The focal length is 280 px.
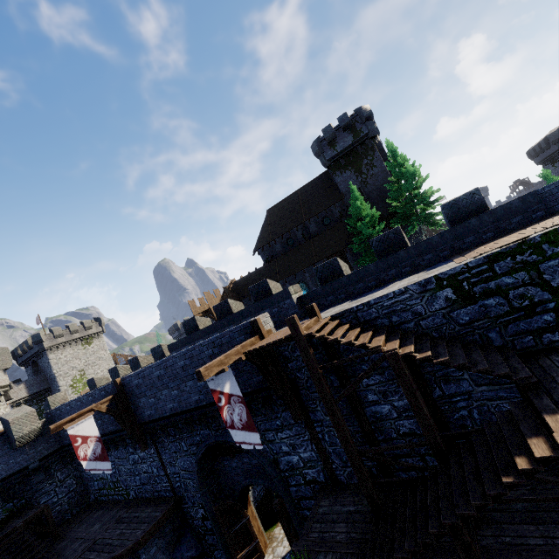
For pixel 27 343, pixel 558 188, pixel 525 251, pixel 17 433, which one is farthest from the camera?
pixel 27 343

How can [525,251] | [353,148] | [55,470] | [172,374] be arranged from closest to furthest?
[525,251] → [172,374] → [55,470] → [353,148]

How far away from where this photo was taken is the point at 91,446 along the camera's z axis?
12820mm

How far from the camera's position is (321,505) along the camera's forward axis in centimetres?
993

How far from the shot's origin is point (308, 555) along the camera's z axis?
8.28 meters

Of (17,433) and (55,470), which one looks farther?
(55,470)

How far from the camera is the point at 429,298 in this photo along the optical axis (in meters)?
8.32

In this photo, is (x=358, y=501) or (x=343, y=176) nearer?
(x=358, y=501)

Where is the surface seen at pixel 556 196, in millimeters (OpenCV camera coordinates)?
(9271, -2759, 9344)

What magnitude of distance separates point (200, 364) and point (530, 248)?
12054 mm

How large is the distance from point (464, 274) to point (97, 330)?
210 ft

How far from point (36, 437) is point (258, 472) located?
1547 cm

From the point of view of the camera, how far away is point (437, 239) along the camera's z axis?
11055 mm

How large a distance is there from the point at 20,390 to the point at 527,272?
210ft

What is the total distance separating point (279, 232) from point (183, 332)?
4055 cm

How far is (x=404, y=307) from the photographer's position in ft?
28.4

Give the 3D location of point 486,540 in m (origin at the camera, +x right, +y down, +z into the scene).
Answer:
(4.90, 6.19, 6.63)

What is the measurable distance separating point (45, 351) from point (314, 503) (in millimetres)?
56254

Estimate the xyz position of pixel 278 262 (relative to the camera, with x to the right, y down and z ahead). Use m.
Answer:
(-0.19, -2.41, 39.53)

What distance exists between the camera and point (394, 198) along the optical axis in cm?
2884

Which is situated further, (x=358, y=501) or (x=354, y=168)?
(x=354, y=168)

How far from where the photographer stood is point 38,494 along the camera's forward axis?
704 inches

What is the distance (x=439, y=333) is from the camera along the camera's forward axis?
832cm
